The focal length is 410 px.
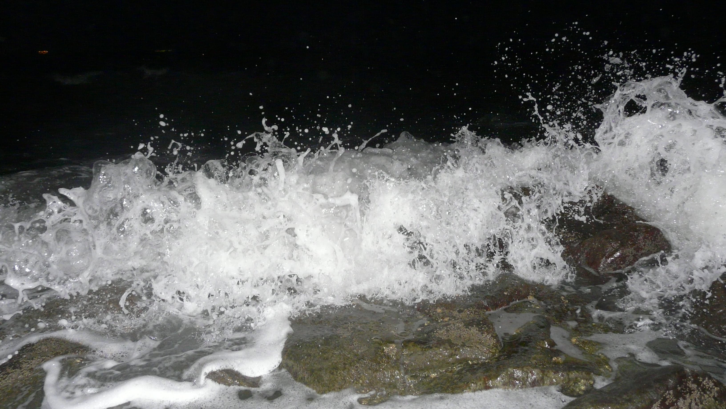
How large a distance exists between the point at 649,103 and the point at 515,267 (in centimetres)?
254

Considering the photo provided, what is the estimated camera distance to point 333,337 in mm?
2580

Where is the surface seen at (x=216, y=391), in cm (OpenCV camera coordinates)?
(-81, 103, 229)

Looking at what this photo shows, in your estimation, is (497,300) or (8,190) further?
(8,190)

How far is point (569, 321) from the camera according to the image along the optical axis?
8.91 feet

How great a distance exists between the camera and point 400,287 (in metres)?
3.24

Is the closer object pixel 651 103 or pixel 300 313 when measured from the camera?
pixel 300 313

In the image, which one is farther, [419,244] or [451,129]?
[451,129]

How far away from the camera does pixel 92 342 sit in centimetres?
276

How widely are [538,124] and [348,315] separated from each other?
5.40m

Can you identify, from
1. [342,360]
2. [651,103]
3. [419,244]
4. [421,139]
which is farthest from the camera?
[421,139]

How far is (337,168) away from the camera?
4430mm

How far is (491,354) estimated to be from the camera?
2.37 metres

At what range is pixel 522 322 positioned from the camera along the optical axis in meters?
2.70

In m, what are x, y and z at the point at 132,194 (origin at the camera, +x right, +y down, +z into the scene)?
(-2.20, -0.10, 3.96)

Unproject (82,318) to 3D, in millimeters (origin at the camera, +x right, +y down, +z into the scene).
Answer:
(-2031, 823, 3002)

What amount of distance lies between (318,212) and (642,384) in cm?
265

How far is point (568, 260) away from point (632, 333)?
3.30ft

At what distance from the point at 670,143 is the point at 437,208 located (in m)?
2.49

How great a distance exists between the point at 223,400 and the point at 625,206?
3.86 metres

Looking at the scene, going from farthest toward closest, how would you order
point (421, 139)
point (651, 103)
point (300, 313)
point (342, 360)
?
point (421, 139)
point (651, 103)
point (300, 313)
point (342, 360)

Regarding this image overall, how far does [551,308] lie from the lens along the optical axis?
2867 millimetres

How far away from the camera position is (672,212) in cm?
379
